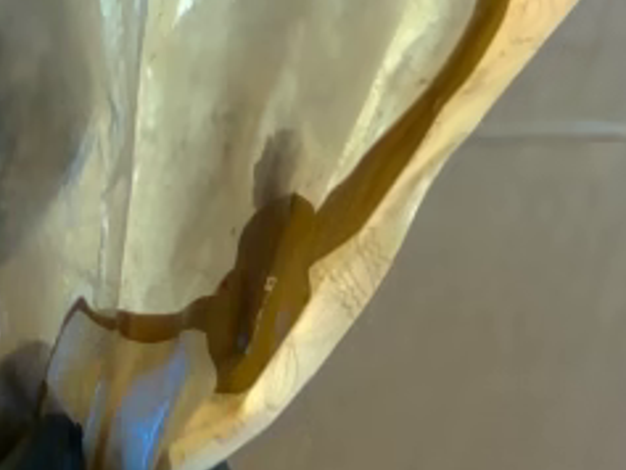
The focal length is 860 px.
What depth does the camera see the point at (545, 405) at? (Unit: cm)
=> 34.0 centimeters.
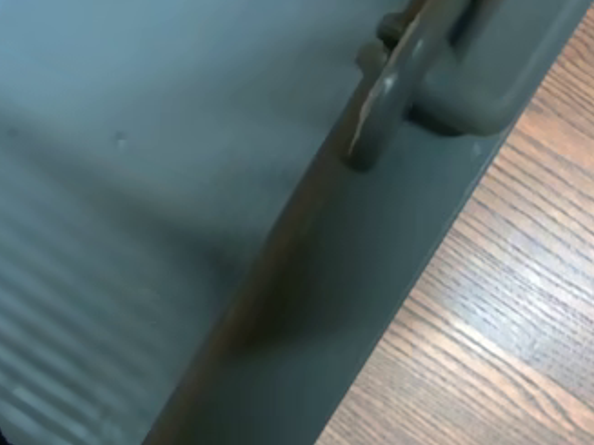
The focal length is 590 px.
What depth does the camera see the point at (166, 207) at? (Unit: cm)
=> 32.8 centimeters.
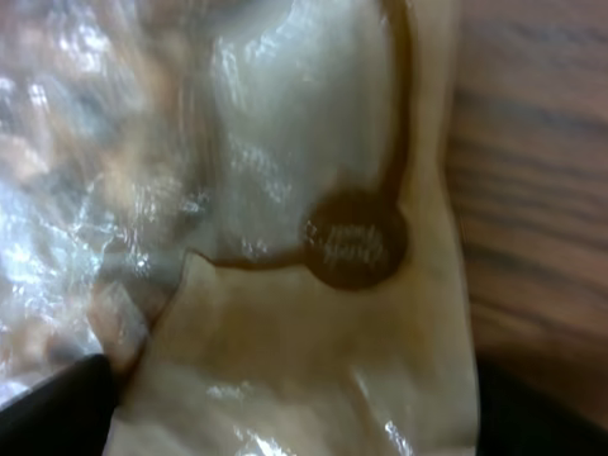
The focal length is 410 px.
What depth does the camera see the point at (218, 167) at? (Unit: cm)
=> 9.3 centimeters.
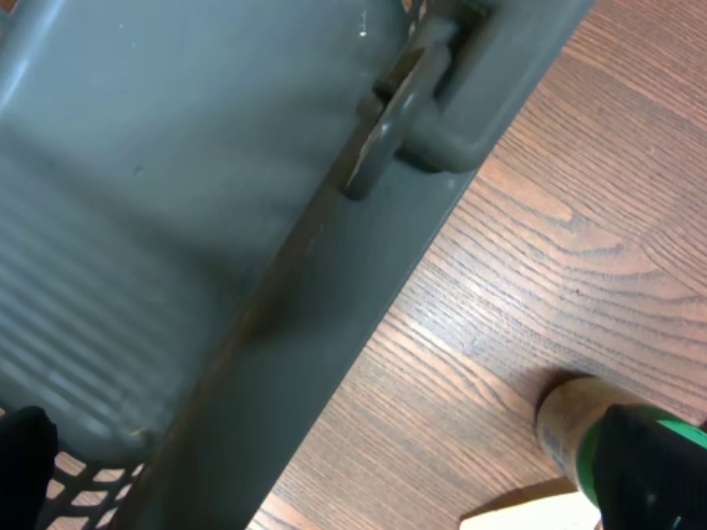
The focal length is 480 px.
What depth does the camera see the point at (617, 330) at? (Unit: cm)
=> 34.0 centimeters.
